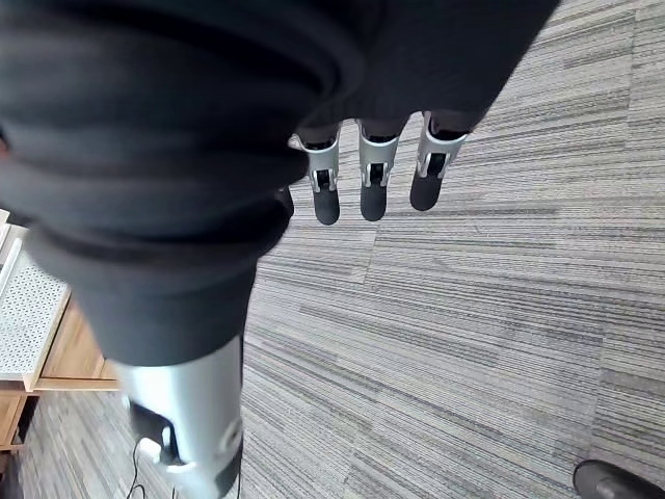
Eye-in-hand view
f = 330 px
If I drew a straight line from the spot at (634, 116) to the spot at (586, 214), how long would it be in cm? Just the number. 15.5
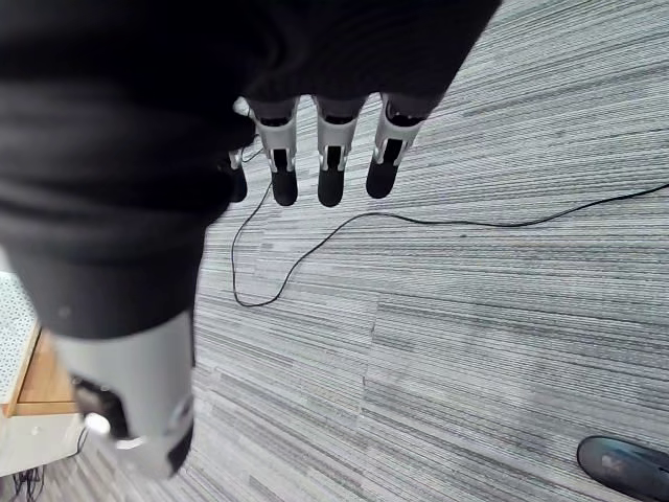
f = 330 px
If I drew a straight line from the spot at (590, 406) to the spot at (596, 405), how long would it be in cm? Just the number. 0.7
